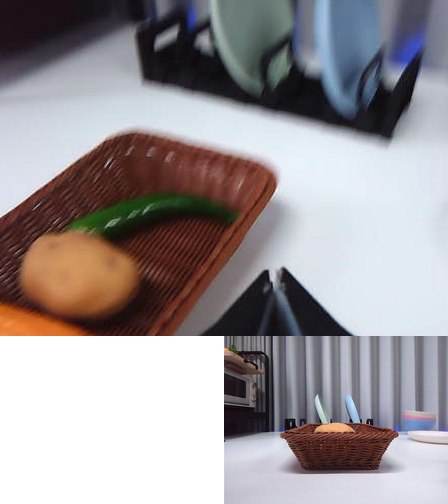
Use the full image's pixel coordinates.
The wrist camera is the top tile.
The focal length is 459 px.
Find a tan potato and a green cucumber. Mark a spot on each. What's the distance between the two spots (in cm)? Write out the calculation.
Tan potato: at (78, 274), depth ≈ 33.1 cm
Green cucumber: at (146, 211), depth ≈ 43.1 cm
Difference across the image ≈ 4.6 cm
Depth difference = 43.1 - 33.1 = 10.0 cm
Distance = √(difference across the image² + depth difference²) = √(4.6² + 10.0²) = 11.0 cm
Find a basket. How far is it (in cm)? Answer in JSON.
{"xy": [197, 168], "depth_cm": 47.4}
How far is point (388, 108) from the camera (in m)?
0.59
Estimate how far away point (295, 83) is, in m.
0.69
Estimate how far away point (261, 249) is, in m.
0.45
